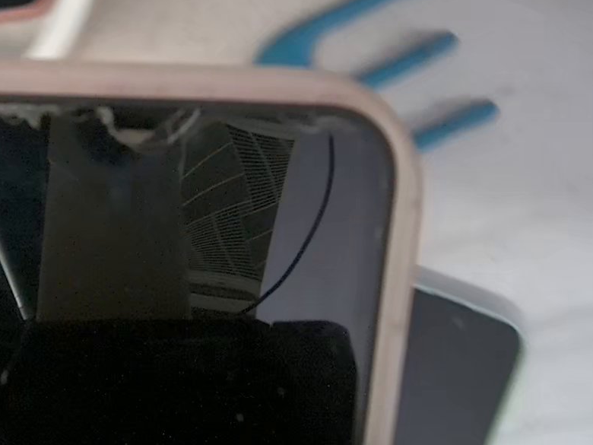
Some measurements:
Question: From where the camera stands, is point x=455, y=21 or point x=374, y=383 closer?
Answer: Point x=374, y=383.

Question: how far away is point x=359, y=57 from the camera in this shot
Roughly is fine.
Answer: Approx. 10 in.

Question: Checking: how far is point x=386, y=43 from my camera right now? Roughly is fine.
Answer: Approx. 10 in.

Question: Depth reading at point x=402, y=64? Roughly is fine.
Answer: Approx. 10 in.

